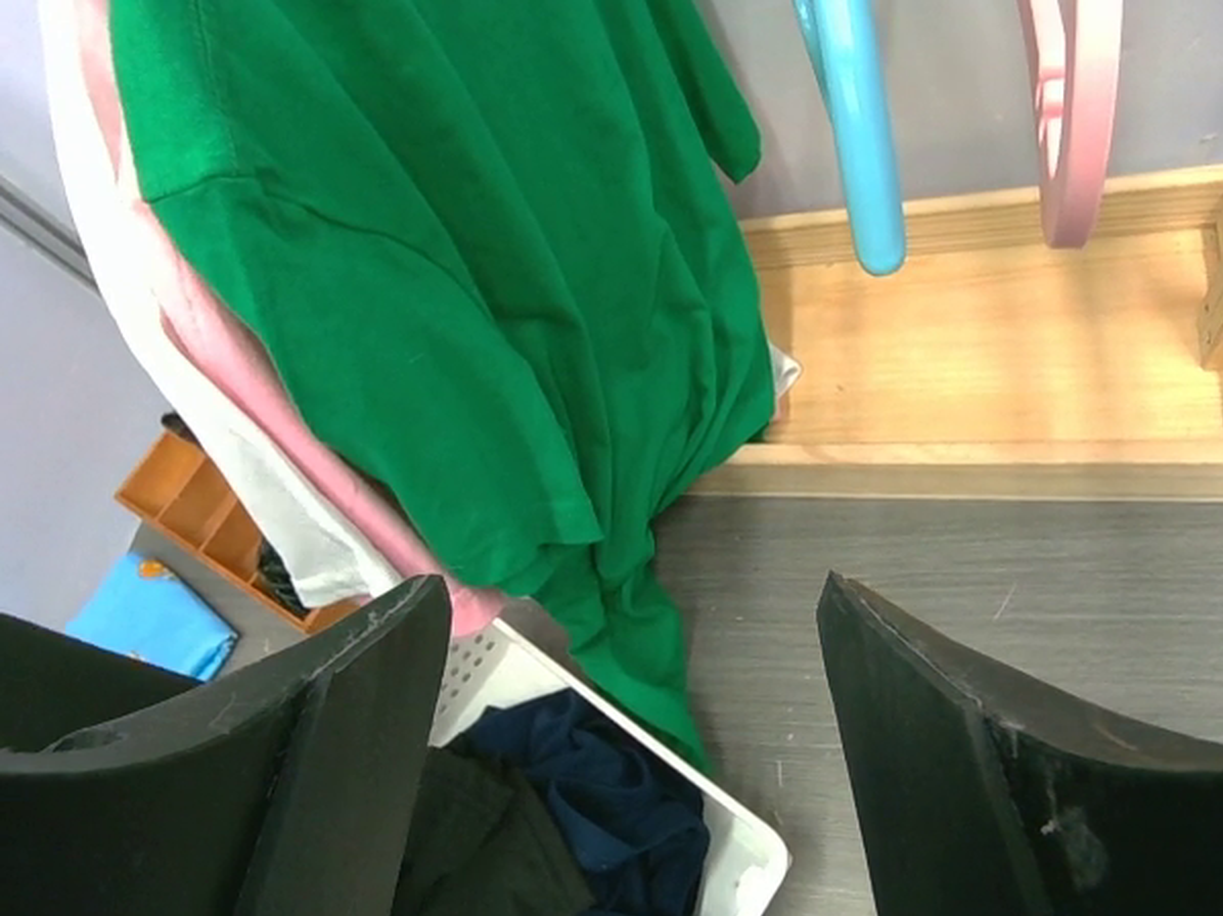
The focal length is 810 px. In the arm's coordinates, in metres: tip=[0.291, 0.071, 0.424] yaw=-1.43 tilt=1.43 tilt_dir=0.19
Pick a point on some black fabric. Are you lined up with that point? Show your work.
Black fabric: at (493, 884)
Where the gripper would land if lowered straight down: (873, 861)
Gap right in the image ≈ -0.186 m
Gap up in the image ≈ -0.017 m
Image right, in the arm's axes = (cos(yaw), sin(yaw)) = (cos(-1.43), sin(-1.43)) = (0.140, -0.990)
Image up, in the arm's axes = (-sin(yaw), cos(yaw)) = (0.990, 0.140)
Move = gap right · image right + gap up · image up = -0.186 · (0.140, -0.990) + (-0.017) · (0.990, 0.140) = (-0.043, 0.182) m
Target = tip + move = (0.291, 0.071) + (-0.043, 0.182) = (0.248, 0.253) m
Length of the move = √((-0.043)² + 0.182²) = 0.187 m
Lined up (within 0.02 m)? 0.187 ≥ 0.02, so no
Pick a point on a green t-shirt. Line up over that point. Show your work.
Green t-shirt: at (457, 205)
Where the gripper would land if lowered straight down: (873, 861)
Gap right in the image ≈ -0.096 m
Gap up in the image ≈ 0.211 m
Image right, in the arm's axes = (cos(yaw), sin(yaw)) = (cos(-1.43), sin(-1.43)) = (0.140, -0.990)
Image up, in the arm's axes = (-sin(yaw), cos(yaw)) = (0.990, 0.140)
Move = gap right · image right + gap up · image up = -0.096 · (0.140, -0.990) + 0.211 · (0.990, 0.140) = (0.195, 0.125) m
Target = tip + move = (0.291, 0.071) + (0.195, 0.125) = (0.486, 0.196) m
Length of the move = √(0.195² + 0.125²) = 0.232 m
Lined up before moving (within 0.02 m)? 0.232 ≥ 0.02, so no
